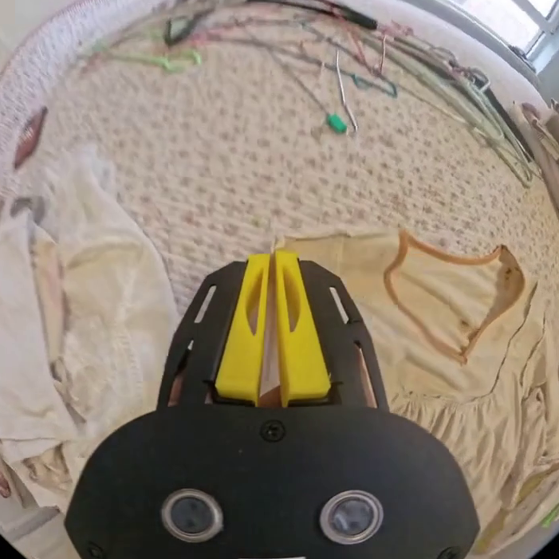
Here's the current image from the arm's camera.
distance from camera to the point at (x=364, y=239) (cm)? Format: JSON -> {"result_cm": 31}
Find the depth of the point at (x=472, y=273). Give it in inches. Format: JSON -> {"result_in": 12}
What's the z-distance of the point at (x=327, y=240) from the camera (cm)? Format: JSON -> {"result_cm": 31}
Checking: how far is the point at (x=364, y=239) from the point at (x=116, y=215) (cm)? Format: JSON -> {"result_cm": 36}
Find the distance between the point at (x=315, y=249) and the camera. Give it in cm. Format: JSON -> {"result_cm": 31}
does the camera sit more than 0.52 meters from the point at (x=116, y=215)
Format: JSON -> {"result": false}
